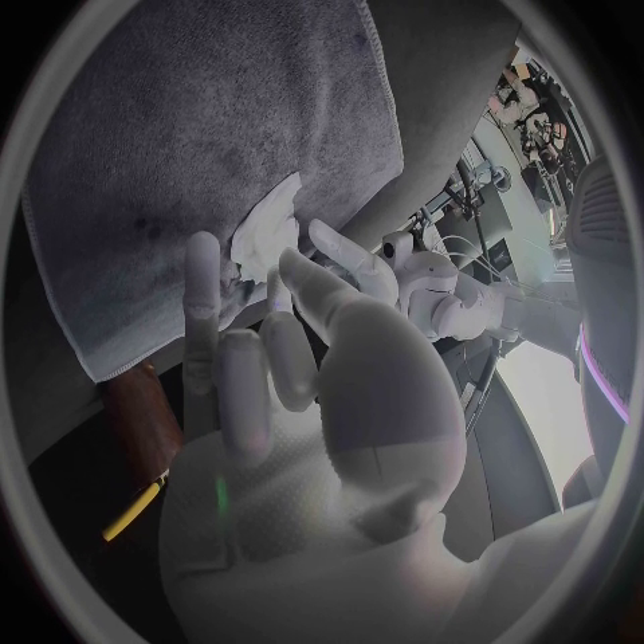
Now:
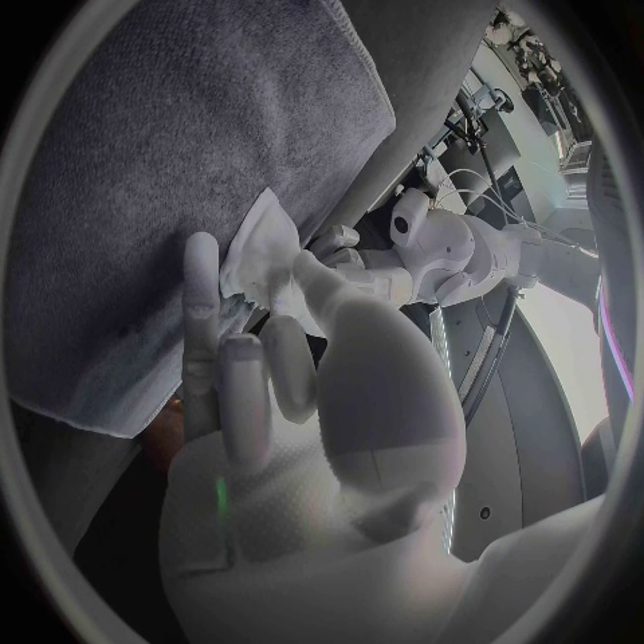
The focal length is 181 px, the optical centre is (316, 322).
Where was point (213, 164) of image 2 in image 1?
[272, 122]
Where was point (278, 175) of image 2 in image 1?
[308, 165]
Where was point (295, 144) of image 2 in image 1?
[327, 145]
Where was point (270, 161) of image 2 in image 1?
[307, 148]
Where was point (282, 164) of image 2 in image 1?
[313, 156]
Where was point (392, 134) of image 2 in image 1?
[398, 178]
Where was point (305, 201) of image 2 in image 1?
[319, 207]
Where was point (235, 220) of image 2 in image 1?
[266, 185]
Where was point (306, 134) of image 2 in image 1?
[336, 141]
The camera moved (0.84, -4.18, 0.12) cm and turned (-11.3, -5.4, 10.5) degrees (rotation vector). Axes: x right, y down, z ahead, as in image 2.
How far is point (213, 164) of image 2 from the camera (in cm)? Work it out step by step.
Match in image 1: (272, 122)
Lens distortion: too large to triangulate
Depth ≈ 5.7 cm
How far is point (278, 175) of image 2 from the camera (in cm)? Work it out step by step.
Match in image 1: (308, 165)
Lens distortion: too large to triangulate
Depth ≈ 9.8 cm
